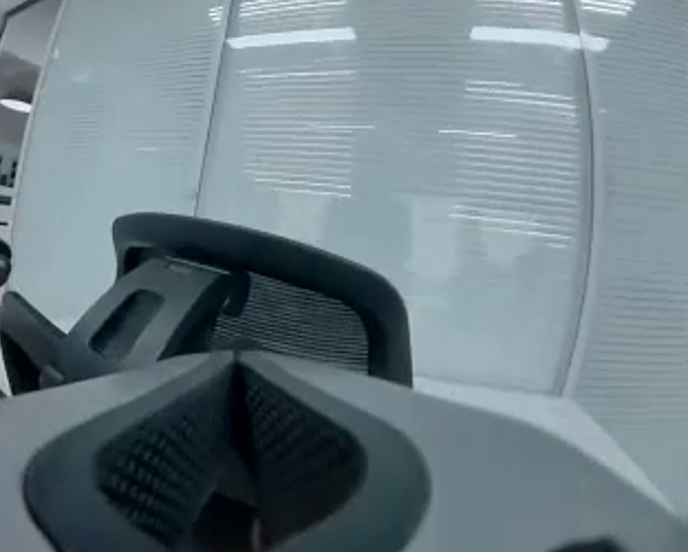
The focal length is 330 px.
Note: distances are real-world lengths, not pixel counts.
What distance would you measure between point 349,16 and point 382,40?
0.118 metres

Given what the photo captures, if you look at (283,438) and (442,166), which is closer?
(283,438)

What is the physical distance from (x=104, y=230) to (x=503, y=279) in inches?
44.76

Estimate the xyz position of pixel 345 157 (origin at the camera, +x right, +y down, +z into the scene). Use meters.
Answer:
(0.012, -0.273, 0.767)

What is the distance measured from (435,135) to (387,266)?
0.313 meters

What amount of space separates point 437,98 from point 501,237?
33.9 centimetres

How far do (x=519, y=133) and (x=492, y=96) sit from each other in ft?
0.338

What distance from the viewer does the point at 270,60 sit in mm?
762

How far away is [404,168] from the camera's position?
0.754m

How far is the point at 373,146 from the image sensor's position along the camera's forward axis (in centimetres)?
75.7

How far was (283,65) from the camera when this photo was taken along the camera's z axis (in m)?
0.760

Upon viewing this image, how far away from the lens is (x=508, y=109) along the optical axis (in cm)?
71.4

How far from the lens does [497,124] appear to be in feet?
2.363

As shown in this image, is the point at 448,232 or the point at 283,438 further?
the point at 448,232

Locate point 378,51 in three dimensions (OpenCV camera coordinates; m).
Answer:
(0.117, -0.538, 0.731)

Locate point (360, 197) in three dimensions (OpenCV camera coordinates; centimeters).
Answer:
(4.2, -17.7, 77.3)

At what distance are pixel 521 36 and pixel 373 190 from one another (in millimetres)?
534

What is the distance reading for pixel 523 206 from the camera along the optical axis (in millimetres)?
732

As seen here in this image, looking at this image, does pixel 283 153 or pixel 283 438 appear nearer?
pixel 283 438

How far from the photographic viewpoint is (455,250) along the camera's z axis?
0.758 metres

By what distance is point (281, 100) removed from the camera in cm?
77.1
